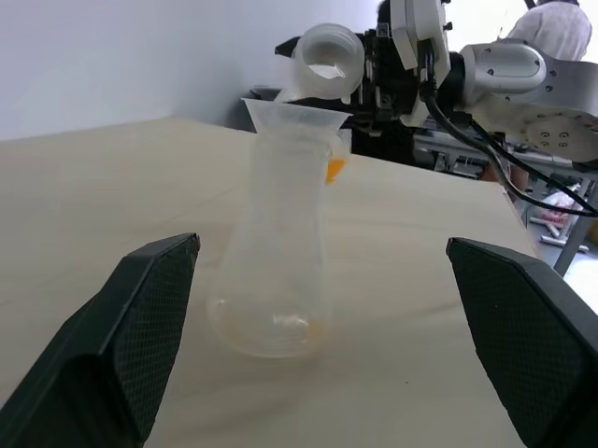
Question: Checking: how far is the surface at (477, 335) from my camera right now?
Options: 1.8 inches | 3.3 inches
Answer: 3.3 inches

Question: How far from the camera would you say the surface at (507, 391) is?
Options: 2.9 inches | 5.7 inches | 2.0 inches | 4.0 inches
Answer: 2.9 inches

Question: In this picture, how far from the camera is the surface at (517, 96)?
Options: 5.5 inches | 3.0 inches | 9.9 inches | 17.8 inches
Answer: 9.9 inches

